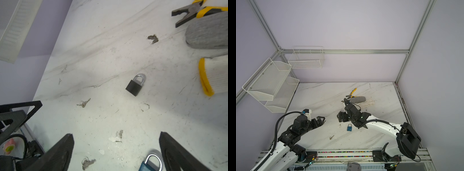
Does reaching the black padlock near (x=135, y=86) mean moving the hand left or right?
Right.
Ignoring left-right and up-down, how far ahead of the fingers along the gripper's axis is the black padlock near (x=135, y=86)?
14.7 centimetres.
